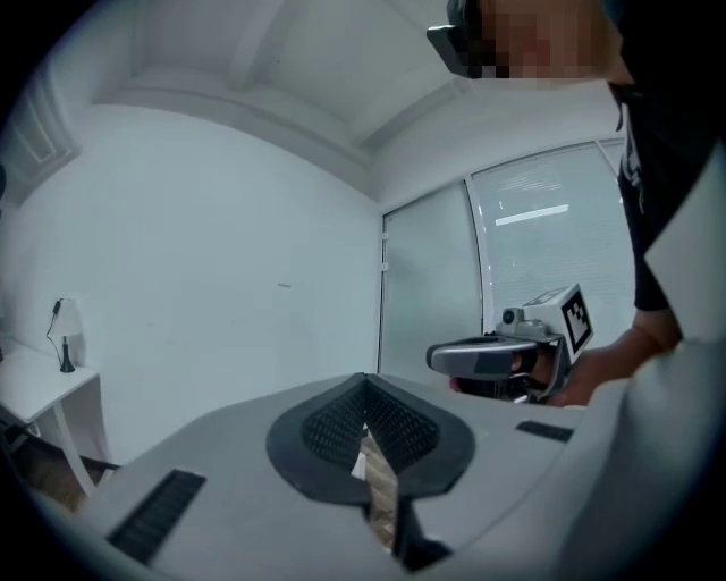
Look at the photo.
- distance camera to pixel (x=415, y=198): 60.3 inches
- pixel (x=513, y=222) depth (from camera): 36.1 inches
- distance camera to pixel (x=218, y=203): 34.0 inches
